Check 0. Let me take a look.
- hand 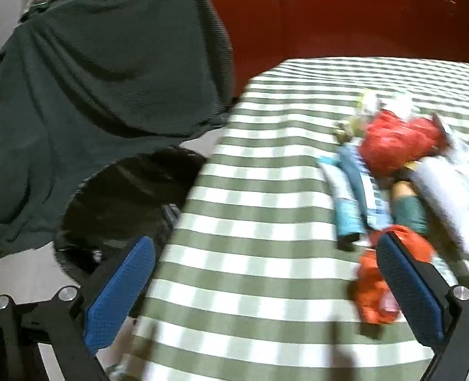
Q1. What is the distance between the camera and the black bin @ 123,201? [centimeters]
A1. 39.2 cm

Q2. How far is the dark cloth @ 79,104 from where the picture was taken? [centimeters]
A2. 121.0 cm

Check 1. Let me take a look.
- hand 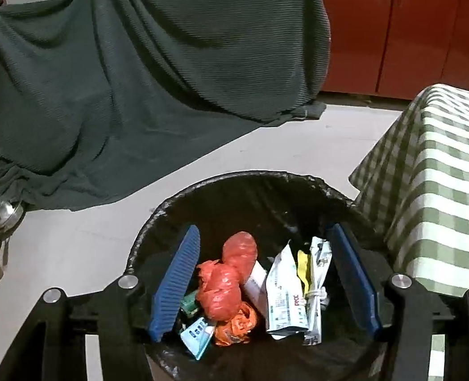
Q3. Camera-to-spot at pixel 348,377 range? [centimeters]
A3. 14.7 cm

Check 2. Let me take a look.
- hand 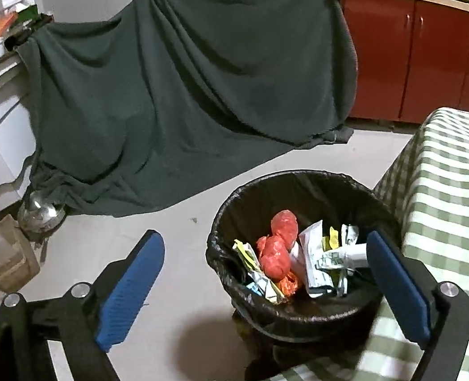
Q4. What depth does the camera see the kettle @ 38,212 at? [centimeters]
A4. 100.9 cm

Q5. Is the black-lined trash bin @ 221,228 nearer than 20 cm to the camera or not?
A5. no

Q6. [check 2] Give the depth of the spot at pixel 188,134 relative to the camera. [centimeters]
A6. 139.1 cm

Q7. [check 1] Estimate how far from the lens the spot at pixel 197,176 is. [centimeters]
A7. 103.7 cm

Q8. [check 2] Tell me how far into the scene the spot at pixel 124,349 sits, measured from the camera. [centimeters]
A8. 70.6 cm

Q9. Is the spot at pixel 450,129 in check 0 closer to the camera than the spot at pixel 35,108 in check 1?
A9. yes

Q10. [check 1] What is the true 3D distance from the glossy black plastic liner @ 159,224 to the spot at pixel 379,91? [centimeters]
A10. 128.3 cm

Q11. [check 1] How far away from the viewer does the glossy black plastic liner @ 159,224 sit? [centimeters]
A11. 25.7 cm

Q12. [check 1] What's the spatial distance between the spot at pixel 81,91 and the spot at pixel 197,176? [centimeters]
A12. 69.6 cm

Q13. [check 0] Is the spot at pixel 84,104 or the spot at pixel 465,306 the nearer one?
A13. the spot at pixel 465,306

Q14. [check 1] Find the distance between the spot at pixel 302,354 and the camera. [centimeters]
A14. 21.2 cm

